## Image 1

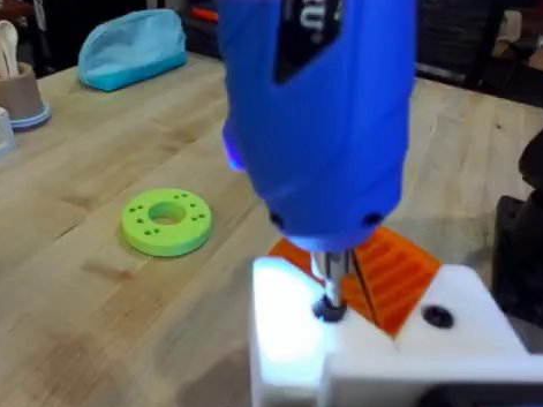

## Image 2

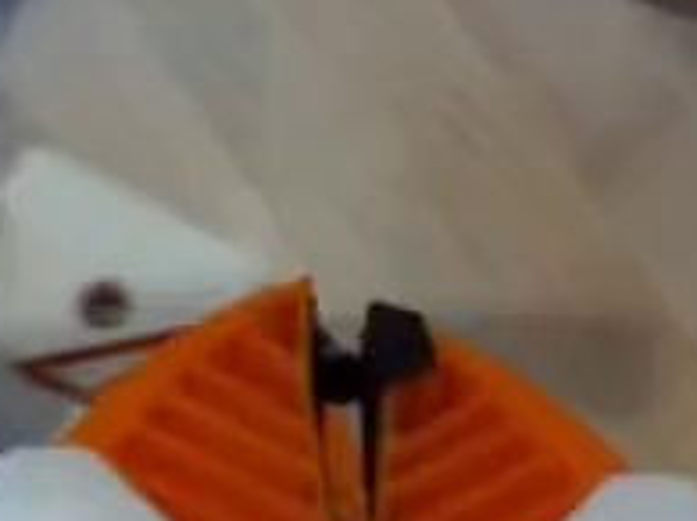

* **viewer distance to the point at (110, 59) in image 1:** 64.5cm
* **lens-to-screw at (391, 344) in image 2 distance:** 18.0cm
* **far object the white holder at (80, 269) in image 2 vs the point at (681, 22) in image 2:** the point at (681, 22) in image 2
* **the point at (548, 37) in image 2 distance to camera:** 43.6cm
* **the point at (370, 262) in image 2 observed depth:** 42.8cm
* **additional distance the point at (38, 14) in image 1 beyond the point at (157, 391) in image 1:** 210.0cm
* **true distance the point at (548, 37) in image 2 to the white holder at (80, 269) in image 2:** 23.3cm
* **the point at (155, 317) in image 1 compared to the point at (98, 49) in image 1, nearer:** the point at (155, 317) in image 1
